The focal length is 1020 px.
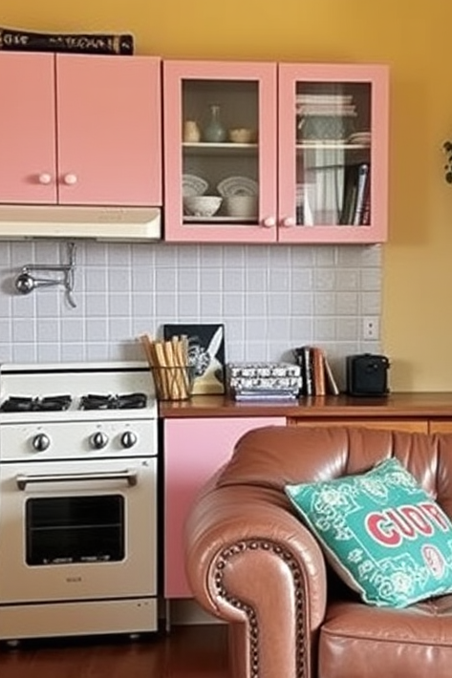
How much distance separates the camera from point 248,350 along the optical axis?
13.8 feet

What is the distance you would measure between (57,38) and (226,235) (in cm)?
96

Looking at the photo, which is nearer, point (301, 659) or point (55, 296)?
point (301, 659)

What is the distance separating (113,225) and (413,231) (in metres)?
1.25

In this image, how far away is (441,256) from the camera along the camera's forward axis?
4.21 m

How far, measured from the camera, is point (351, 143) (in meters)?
3.95

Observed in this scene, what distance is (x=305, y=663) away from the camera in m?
2.35

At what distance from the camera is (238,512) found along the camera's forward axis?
2431 millimetres

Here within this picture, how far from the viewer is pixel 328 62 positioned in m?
4.11

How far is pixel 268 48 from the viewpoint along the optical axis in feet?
13.7

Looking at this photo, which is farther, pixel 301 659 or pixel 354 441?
pixel 354 441

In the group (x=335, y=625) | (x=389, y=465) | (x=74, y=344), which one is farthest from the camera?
(x=74, y=344)

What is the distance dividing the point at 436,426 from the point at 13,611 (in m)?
1.65

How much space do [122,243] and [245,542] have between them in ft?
6.73

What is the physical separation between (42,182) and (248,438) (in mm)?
1368

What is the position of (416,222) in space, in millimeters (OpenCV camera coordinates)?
(790, -486, 4204)

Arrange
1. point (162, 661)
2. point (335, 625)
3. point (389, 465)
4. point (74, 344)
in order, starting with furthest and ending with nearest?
1. point (74, 344)
2. point (162, 661)
3. point (389, 465)
4. point (335, 625)

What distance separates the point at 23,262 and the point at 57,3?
105cm

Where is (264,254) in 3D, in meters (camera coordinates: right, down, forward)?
(0.16, -0.35, 4.18)

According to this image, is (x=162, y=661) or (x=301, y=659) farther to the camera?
(x=162, y=661)

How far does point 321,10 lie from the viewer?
164 inches

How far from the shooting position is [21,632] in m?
3.70

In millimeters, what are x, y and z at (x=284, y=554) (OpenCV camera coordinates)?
(135, 496, 2348)
